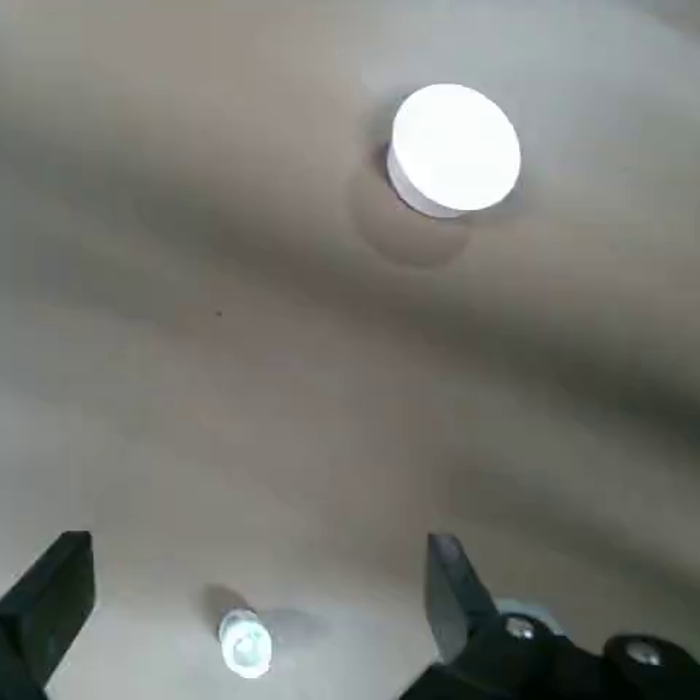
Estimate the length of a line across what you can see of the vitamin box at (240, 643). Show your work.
Physical size ≈ 3.6 cm
Opposite edges: (220, 643), (271, 643)
Apparent size = 271 − 220 = 51 px
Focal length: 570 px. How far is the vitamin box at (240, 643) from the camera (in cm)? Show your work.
Depth = focal length × physical size ÷ apparent size = 570 × 3.6 ÷ 51 = 40.2 cm
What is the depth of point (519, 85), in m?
0.570
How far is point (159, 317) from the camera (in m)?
0.451
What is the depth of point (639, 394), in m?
0.535
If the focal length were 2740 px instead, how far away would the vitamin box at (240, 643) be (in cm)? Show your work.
Depth = focal length × physical size ÷ apparent size = 2740 × 3.6 ÷ 51 = 193.4 cm
